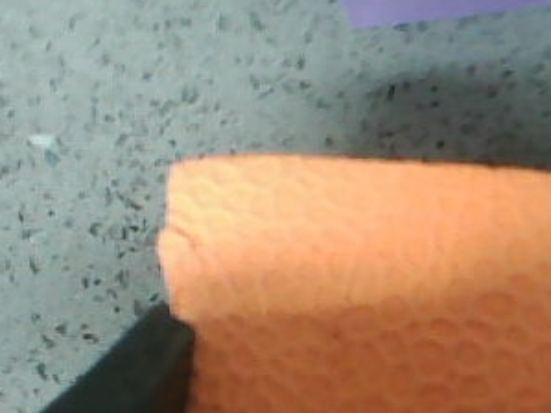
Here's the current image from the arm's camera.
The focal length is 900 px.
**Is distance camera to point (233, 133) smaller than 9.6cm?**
no

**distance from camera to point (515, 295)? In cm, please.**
10.3

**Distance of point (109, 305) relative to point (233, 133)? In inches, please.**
1.7

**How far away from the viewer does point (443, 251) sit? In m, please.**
0.104

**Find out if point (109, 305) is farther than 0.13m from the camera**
yes

